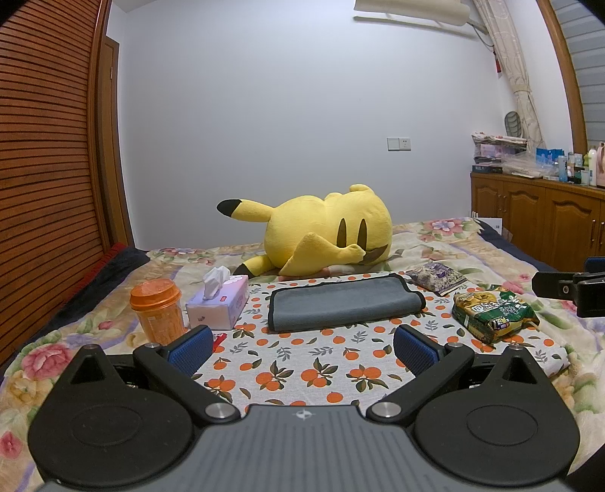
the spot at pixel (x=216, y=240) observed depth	1.884 meters
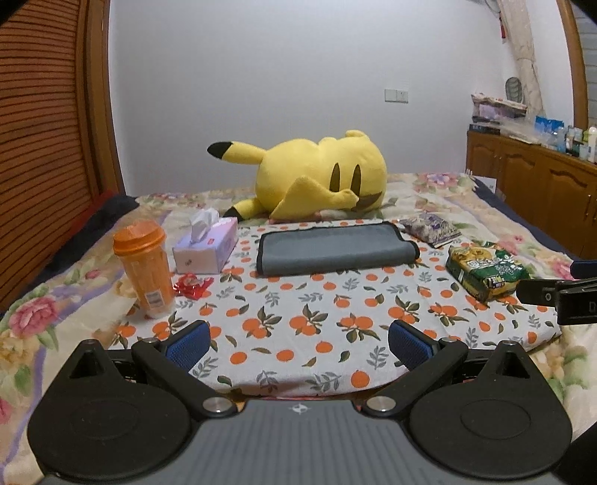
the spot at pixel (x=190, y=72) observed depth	1.403 meters
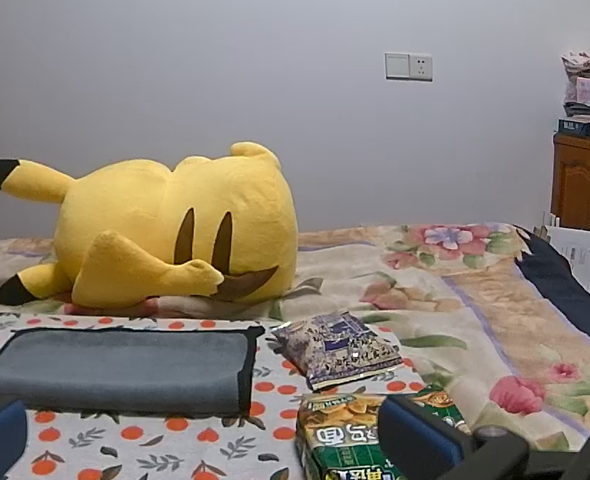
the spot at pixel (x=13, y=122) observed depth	1.741 meters
